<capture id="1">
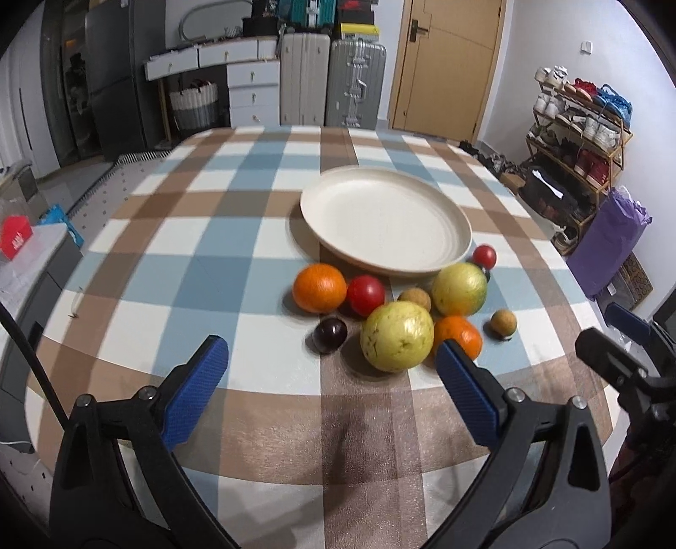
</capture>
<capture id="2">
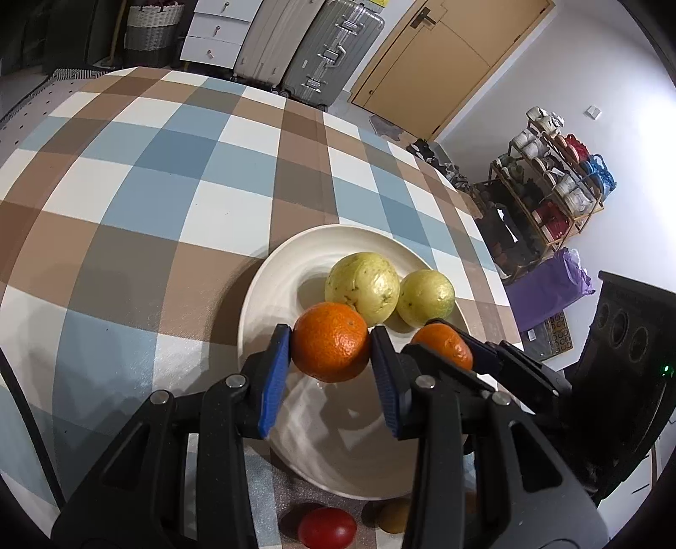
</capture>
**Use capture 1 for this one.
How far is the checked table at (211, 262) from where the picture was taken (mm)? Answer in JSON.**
{"value_mm": 238}

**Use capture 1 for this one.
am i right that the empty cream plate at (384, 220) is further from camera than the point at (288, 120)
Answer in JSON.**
{"value": false}

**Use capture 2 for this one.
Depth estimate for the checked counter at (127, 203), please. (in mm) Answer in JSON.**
{"value_mm": 144}

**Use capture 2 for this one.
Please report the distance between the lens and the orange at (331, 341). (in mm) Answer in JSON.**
{"value_mm": 108}

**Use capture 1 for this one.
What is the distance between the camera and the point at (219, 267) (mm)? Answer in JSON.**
{"value_mm": 234}

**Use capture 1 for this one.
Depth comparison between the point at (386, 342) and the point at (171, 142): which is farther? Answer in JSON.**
{"value": "point at (171, 142)"}

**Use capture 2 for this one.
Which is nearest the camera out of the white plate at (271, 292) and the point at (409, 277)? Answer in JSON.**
{"value": "white plate at (271, 292)"}

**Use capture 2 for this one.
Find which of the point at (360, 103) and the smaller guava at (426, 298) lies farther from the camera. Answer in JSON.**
{"value": "point at (360, 103)"}

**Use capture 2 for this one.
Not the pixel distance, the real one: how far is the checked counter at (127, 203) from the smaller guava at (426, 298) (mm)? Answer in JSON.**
{"value_mm": 232}

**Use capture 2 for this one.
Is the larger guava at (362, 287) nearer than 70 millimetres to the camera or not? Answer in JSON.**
{"value": false}

